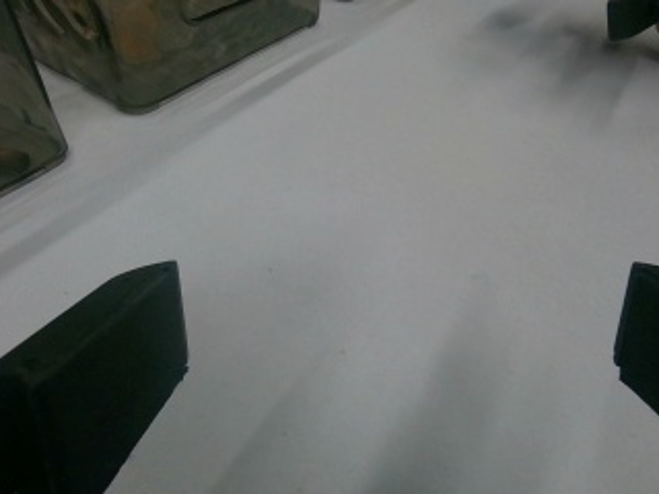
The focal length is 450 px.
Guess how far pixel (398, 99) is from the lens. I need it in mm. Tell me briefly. Looking through the camera, pixel (398, 99) is about 244 mm away.
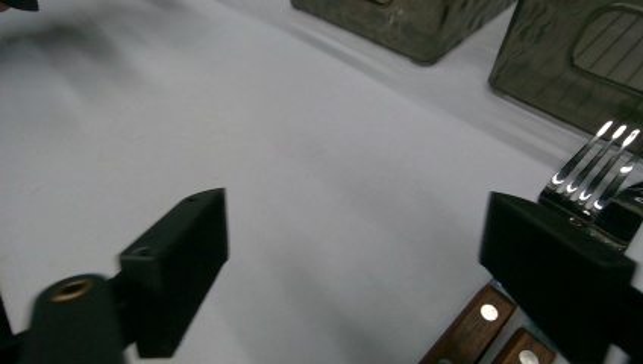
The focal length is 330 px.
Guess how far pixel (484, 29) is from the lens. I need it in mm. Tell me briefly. Looking through the camera, pixel (484, 29) is about 239 mm away.
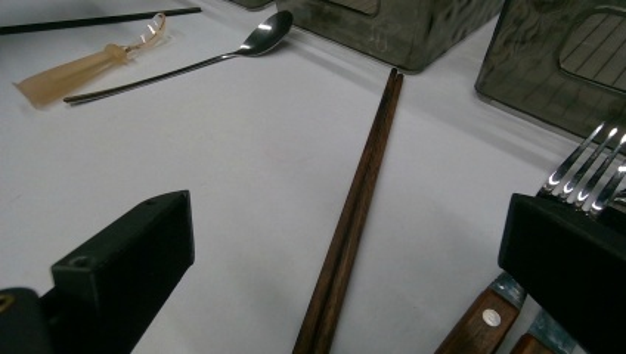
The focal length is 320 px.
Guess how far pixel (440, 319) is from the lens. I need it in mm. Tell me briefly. Looking through the camera, pixel (440, 319) is about 121 mm away.
